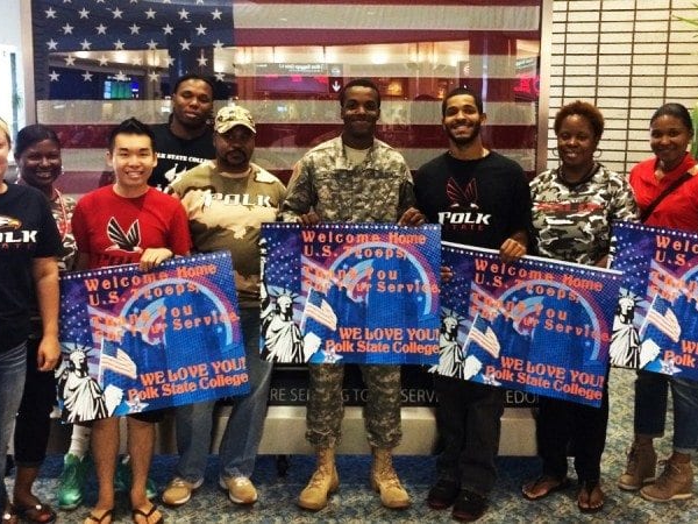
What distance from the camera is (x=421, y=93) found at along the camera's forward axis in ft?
11.6

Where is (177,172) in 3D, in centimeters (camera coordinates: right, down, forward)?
(-76, -39, 318)

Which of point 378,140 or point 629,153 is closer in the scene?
point 378,140

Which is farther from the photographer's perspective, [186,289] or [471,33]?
[471,33]

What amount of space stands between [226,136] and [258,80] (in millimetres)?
793

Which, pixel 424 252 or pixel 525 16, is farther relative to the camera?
pixel 525 16

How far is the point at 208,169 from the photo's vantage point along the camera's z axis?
9.67 feet

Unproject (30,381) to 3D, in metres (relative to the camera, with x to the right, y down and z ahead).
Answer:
(-1.21, 0.45, 2.75)

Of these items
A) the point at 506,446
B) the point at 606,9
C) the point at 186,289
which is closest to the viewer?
the point at 186,289

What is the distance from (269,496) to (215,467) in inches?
17.2

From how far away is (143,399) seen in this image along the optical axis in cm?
272

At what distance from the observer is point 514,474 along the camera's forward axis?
341cm

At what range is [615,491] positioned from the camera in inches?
126

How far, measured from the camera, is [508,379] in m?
2.87

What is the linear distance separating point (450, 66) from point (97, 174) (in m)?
1.82

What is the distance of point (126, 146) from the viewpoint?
2.64 metres

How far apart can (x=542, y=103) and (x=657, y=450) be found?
188 centimetres

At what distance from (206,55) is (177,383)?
1659 millimetres

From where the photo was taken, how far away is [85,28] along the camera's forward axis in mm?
3463

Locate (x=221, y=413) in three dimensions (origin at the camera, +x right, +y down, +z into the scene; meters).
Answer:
(-0.57, 0.68, 3.23)

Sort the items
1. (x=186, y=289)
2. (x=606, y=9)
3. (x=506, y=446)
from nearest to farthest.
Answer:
(x=186, y=289)
(x=506, y=446)
(x=606, y=9)

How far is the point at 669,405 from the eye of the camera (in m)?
4.38

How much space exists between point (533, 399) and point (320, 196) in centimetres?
140
